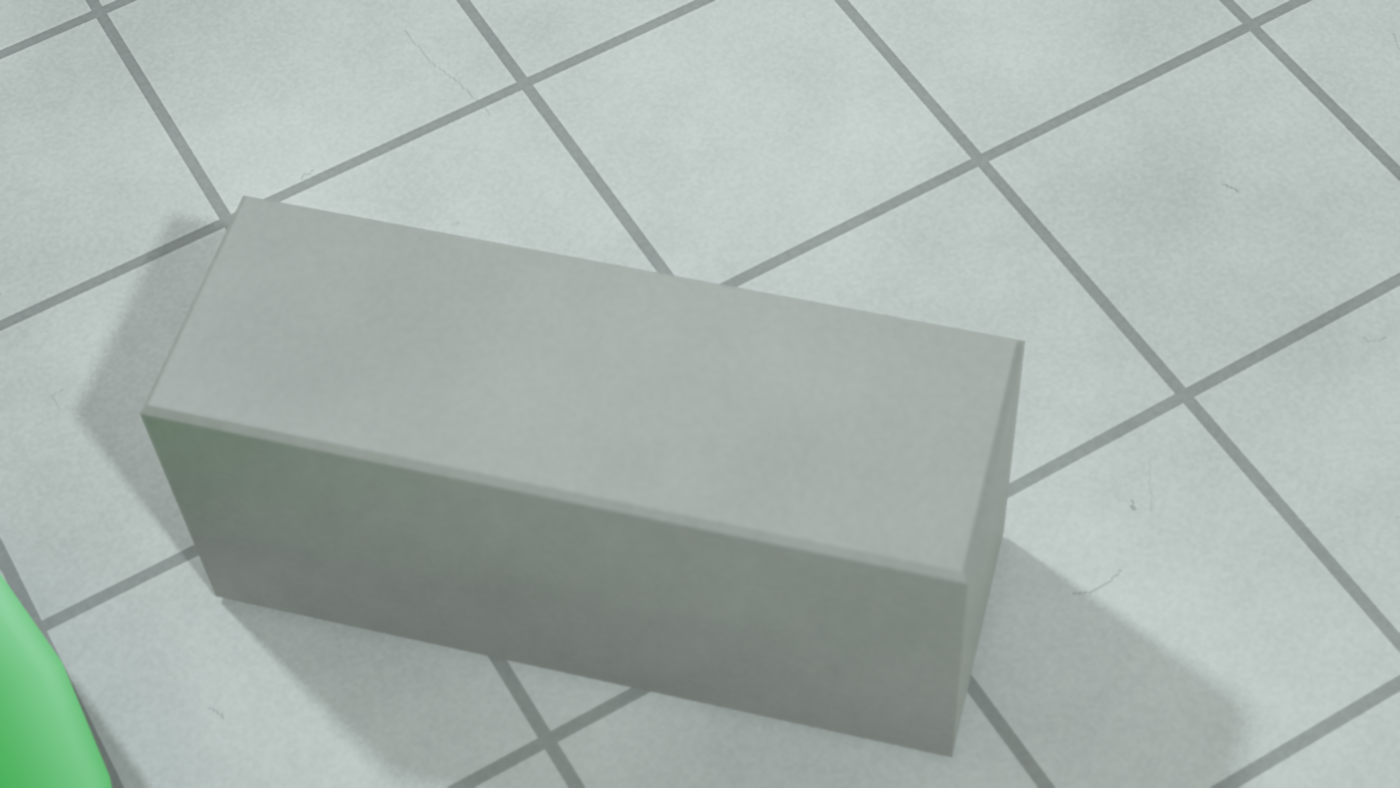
[INFO] the block near (594, 468) vs the spot at pixel (1275, 135) nearer camera: The block near (594, 468)
[INFO] measured depth of the spot at pixel (1124, 111): 349 millimeters
[INFO] closest to lens, the spot at pixel (718, 177) or the spot at pixel (776, 657): The spot at pixel (776, 657)
[INFO] camera depth of the spot at pixel (1189, 354): 325 millimeters
[INFO] viewer distance to the spot at pixel (1013, 486): 314 millimeters
[INFO] the block near (594, 468) distance from the spot at pixel (718, 177): 89 millimeters
[INFO] est. distance the spot at pixel (1275, 135) to the spot at pixel (1013, 486): 71 millimeters
[INFO] the spot at pixel (754, 372) depth: 274 millimeters
